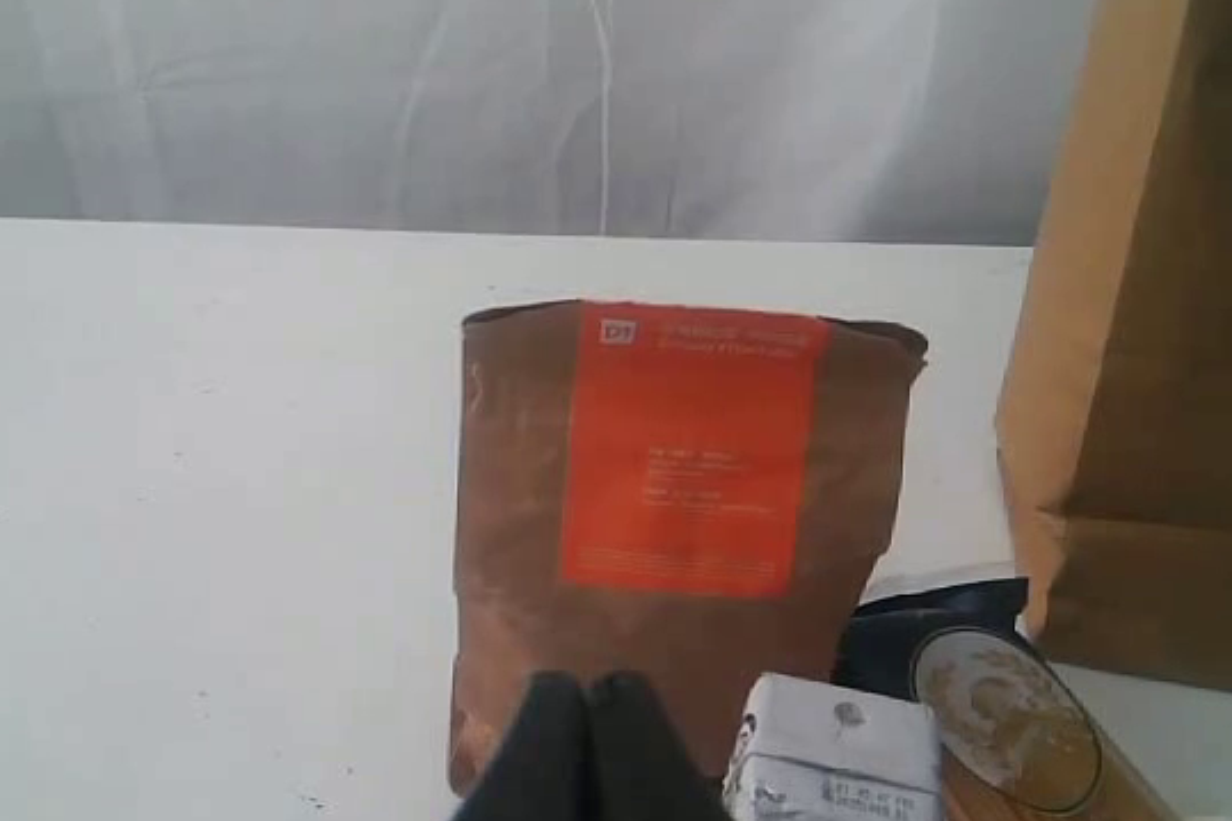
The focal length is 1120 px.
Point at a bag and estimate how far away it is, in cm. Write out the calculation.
Pixel: (680, 472)
Edge pixels: (458, 543), (874, 560)
Size in the image = √((874 − 458)² + (560 − 543)²) = 416 px
Real size ≈ 11.8 cm
Depth = focal length × real size ÷ size in the image = 1120 × 11.8 ÷ 416 = 31.8 cm
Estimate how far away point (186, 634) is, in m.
0.42
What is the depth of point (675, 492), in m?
0.31
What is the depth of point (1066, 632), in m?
0.43
